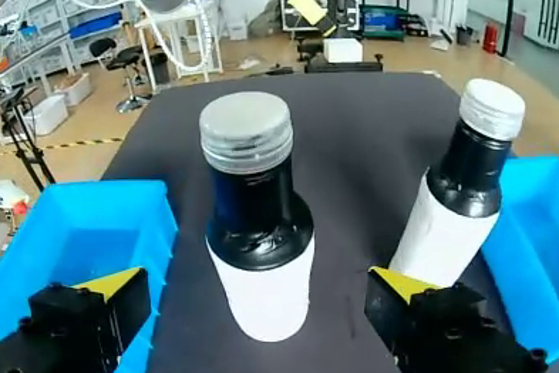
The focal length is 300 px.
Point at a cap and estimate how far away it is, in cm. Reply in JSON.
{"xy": [245, 127], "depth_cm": 11.6}
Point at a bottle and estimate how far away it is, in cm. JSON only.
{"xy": [453, 218], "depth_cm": 16.1}
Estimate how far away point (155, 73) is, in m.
2.566
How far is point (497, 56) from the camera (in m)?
3.027
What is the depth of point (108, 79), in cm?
308.2
